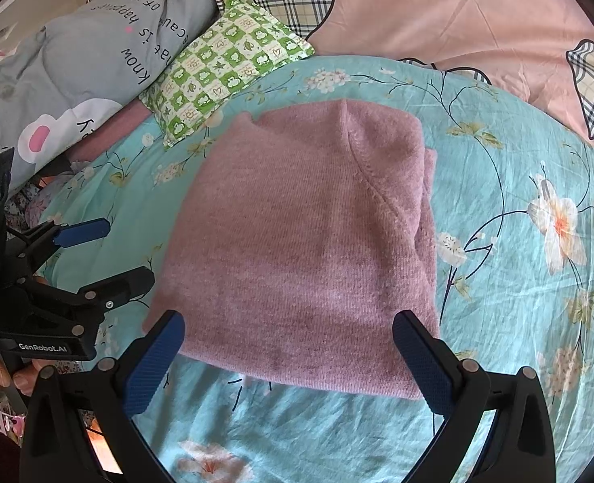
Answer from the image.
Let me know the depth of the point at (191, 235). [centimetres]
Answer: about 19 centimetres
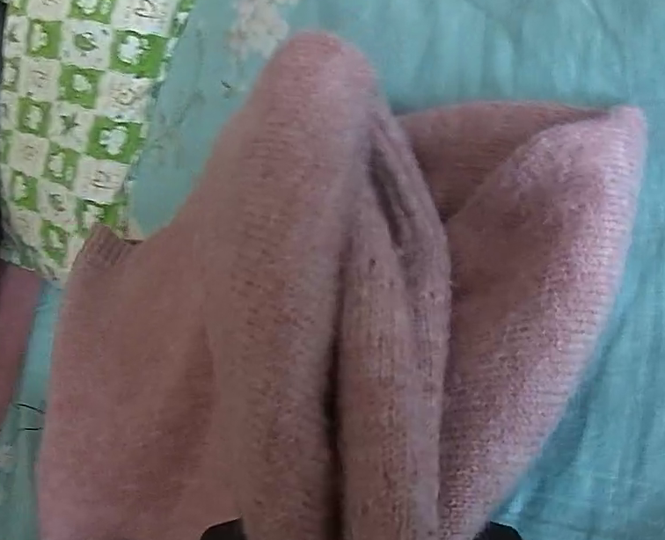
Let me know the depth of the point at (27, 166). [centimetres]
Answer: about 43 centimetres
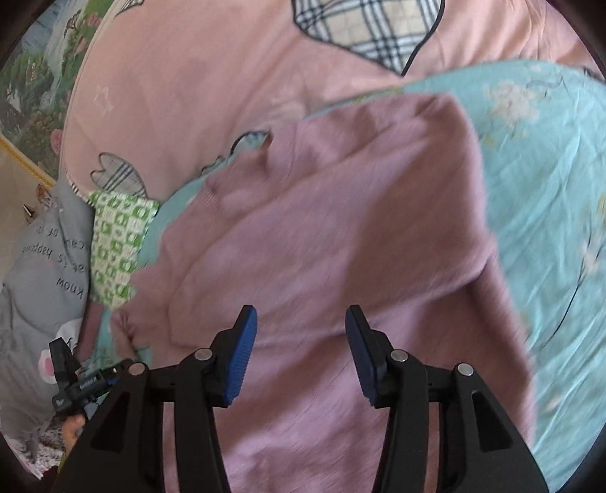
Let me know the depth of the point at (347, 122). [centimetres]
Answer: about 23 centimetres
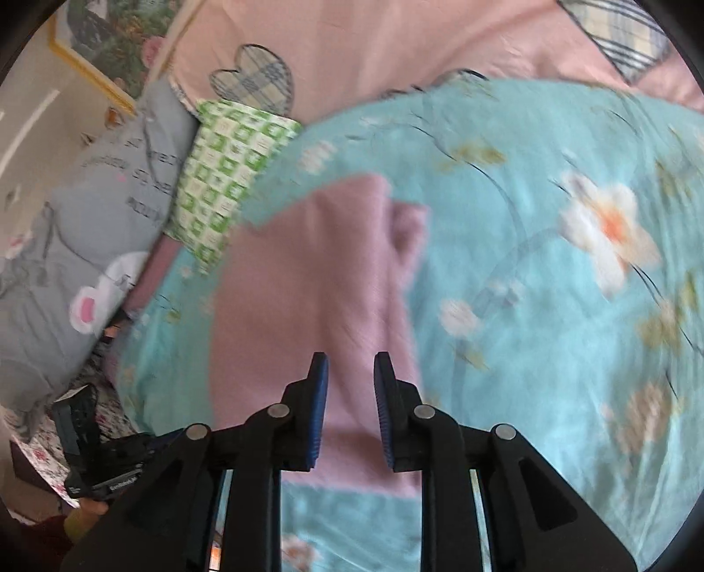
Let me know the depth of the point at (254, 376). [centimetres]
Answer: about 22 centimetres
